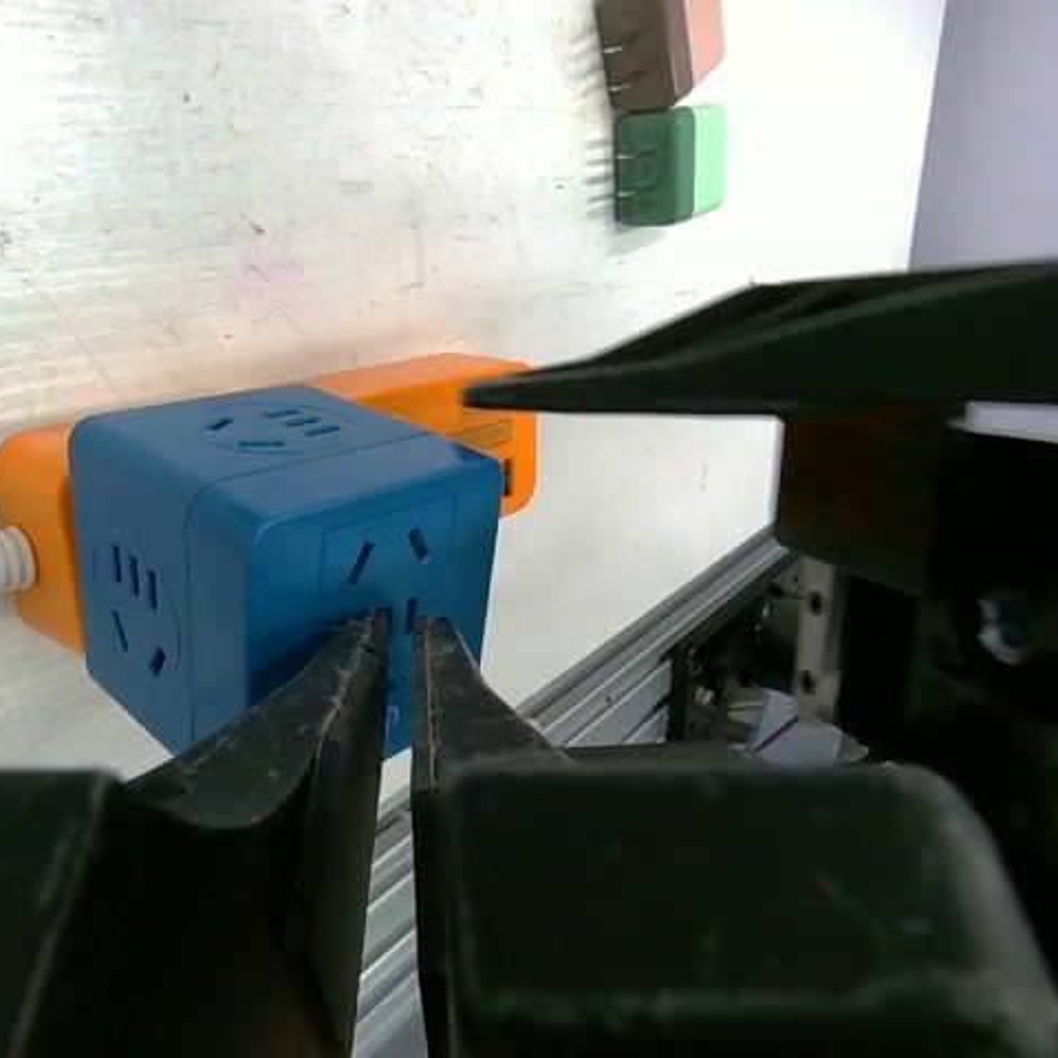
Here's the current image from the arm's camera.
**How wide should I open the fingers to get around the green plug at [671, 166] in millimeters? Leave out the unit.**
45

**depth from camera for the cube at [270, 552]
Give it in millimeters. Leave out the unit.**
128

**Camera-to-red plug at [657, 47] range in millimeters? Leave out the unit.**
299

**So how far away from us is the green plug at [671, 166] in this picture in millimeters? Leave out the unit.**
319

